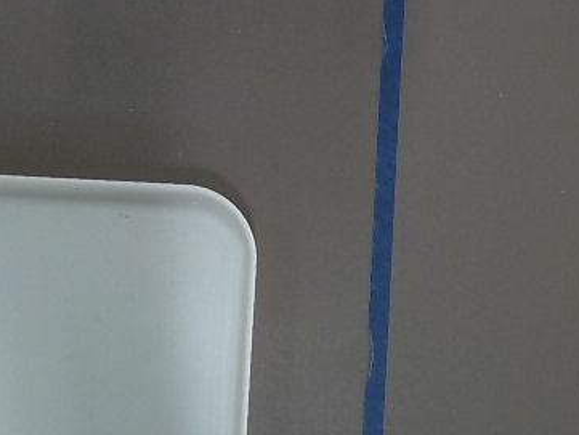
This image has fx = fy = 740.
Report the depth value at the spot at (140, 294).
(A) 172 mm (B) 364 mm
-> (B) 364 mm
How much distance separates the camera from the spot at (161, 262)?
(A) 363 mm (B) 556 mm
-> (A) 363 mm
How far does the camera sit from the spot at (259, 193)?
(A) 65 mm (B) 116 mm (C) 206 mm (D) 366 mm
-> (D) 366 mm
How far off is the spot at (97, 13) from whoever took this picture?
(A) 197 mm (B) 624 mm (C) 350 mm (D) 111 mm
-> (C) 350 mm
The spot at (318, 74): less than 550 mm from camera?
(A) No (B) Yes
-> (B) Yes
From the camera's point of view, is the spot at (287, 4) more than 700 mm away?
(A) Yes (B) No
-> (B) No
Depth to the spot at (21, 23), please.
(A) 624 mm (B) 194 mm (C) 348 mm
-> (C) 348 mm
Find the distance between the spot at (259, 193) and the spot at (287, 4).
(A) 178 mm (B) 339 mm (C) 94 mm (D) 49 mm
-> (C) 94 mm
